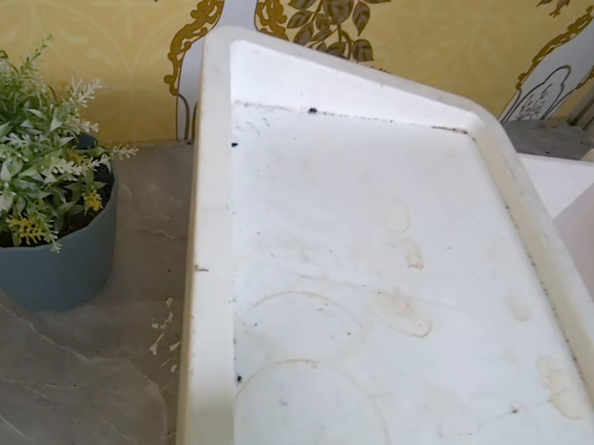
> For point (441, 253) and point (77, 30), which is farther from the camera? Reply in plain English.
In this photo, of point (441, 253) and point (77, 30), the more distant one is point (77, 30).
> Point (129, 194) and point (131, 349): which one is nearer to the camera? Reply in plain English.
Of point (129, 194) and point (131, 349), nearest the camera position is point (131, 349).
> What is the Euclidean distance between point (562, 133) and point (531, 404)? Reply in plain English.
Measured point to point, point (562, 133) and point (531, 404) are 0.742 metres apart.
> Looking at this photo, what's the depth of point (281, 81)? Reply in plain English.
Along the camera's viewing axis, point (281, 81) is 0.271 metres out.
